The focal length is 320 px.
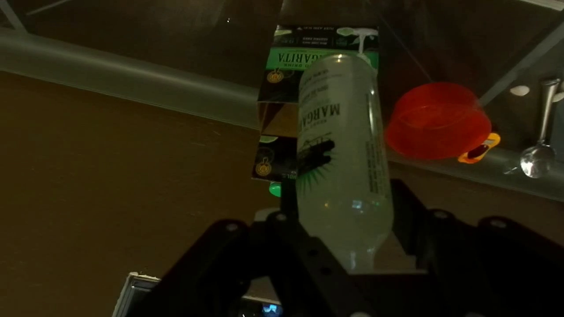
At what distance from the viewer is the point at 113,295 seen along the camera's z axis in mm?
448

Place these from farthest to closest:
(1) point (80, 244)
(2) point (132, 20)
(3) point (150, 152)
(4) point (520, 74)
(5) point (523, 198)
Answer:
(5) point (523, 198) → (3) point (150, 152) → (1) point (80, 244) → (2) point (132, 20) → (4) point (520, 74)

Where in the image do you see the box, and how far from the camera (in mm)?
[282,81], 308 mm

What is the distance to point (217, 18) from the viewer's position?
38.3 centimetres

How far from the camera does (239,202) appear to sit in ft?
1.681

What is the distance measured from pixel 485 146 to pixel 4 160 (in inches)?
28.12

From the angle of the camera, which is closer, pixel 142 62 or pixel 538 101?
pixel 538 101

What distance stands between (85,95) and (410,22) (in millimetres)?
505

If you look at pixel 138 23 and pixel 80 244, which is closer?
pixel 138 23

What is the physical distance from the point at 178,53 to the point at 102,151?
0.682 feet

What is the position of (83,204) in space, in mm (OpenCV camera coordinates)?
(-299, 65, 483)

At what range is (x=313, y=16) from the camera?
35.1 centimetres

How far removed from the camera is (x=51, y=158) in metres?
0.504

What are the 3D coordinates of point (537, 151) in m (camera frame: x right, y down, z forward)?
(0.359, -0.013, 0.457)

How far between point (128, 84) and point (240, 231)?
476mm

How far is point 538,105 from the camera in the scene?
1.305 ft

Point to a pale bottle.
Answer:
(339, 123)

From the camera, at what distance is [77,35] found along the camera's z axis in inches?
17.75

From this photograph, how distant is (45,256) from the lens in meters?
0.458
